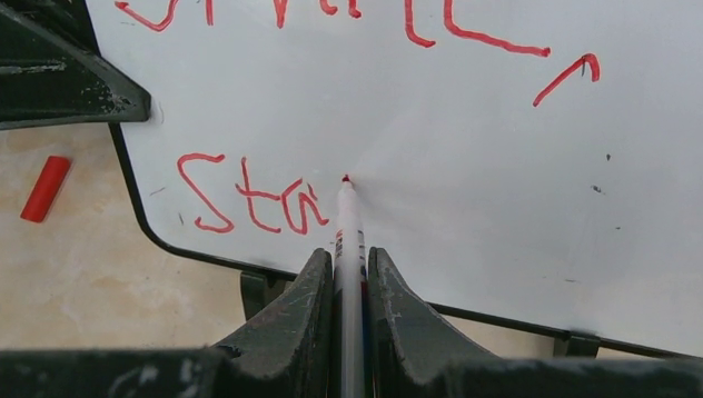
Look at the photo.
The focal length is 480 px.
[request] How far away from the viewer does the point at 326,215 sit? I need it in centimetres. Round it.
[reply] Roughly 22 centimetres from the viewpoint.
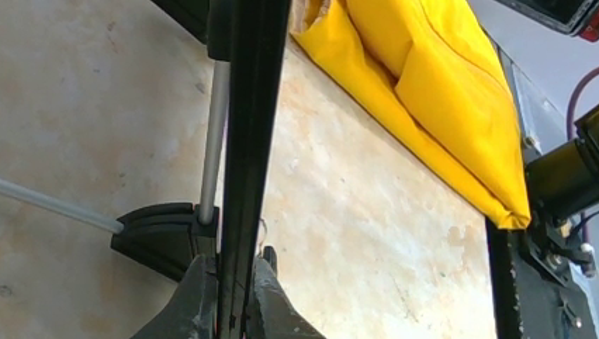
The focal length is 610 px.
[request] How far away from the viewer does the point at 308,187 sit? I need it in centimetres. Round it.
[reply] Roughly 35 centimetres from the viewpoint.
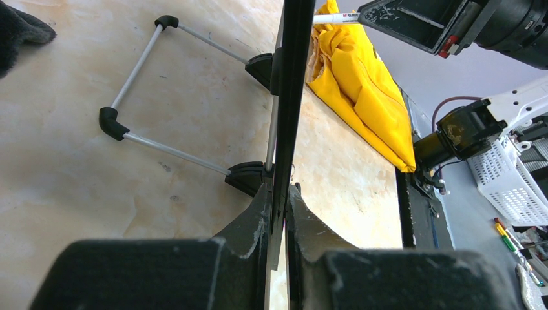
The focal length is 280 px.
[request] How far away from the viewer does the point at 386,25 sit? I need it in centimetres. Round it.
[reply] Roughly 27 centimetres from the viewpoint.
